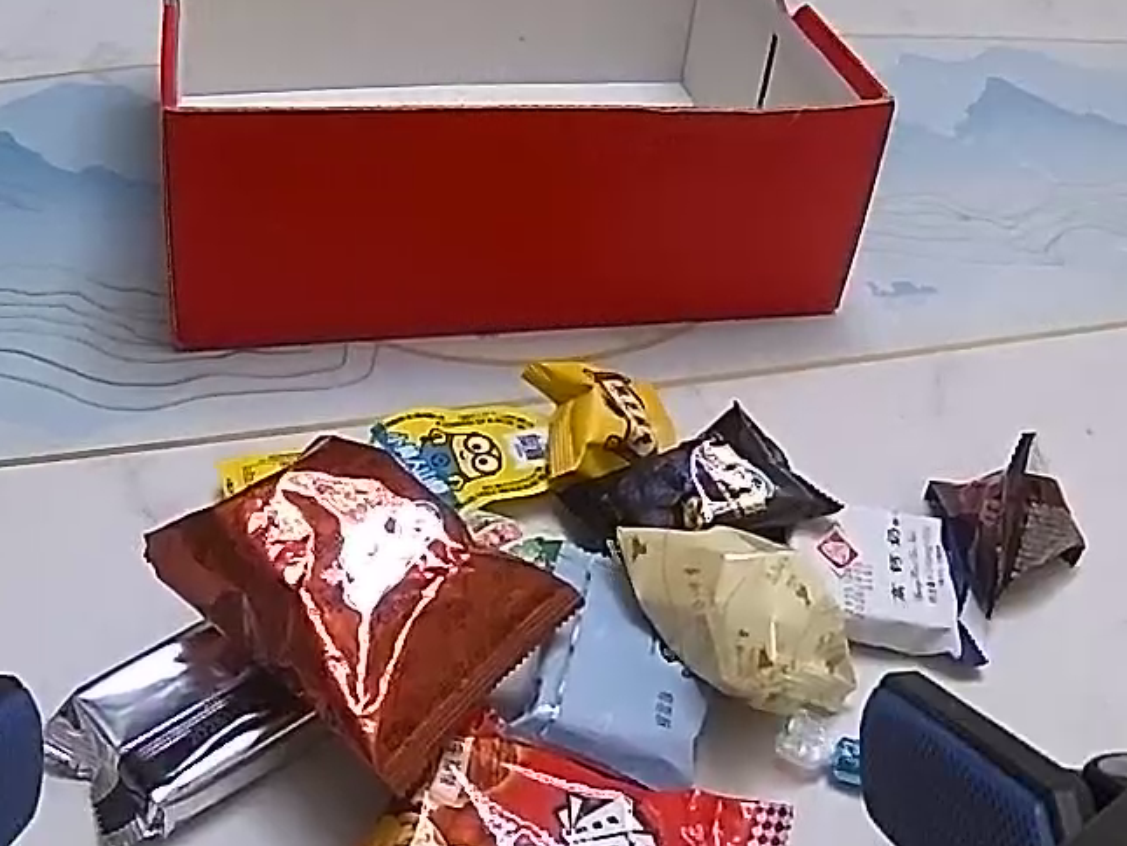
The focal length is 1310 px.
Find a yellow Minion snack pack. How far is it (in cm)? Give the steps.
Location: (608, 420)
Edges: (587, 363), (616, 469)
Span in pixels = √((616 - 587)² + (469 - 363)²) = 110 px
Actual span ≈ 4.0 cm
Depth = focal length × actual span / span in pixels = 1310 × 4.0 / 110 = 47.6 cm
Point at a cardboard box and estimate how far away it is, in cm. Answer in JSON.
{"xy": [434, 112], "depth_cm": 44.4}
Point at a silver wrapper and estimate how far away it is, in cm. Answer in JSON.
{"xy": [163, 736], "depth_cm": 34.1}
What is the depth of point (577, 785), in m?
0.334
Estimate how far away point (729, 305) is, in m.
0.537
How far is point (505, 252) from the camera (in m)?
0.494
